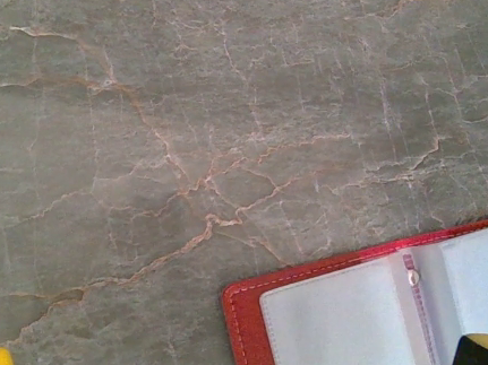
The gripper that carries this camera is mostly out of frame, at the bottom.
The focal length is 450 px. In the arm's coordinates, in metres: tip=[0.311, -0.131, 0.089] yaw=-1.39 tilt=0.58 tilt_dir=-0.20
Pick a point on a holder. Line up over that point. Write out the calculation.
Holder: pixel (345, 362)
Spot straight below the gripper: (187, 301)
Offset right in the picture ≈ 0.060 m
Offset up in the picture ≈ -0.025 m
Picture right, in the arm's axes = (cos(yaw), sin(yaw)) = (cos(-1.39), sin(-1.39)) = (0.180, -0.984)
Picture up, in the arm's axes = (-sin(yaw), cos(yaw)) = (0.984, 0.180)
Move = offset right × picture right + offset up × picture up = 0.060 × (0.180, -0.984) + (-0.025) × (0.984, 0.180) = (-0.014, -0.064) m
Target = tip + move = (0.311, -0.131) + (-0.014, -0.064) = (0.297, -0.195) m
Distance to move = √((-0.014)² + (-0.064)²) = 0.066 m
Lined up before moving (within 0.02 m)? 0.066 ≥ 0.02, so no
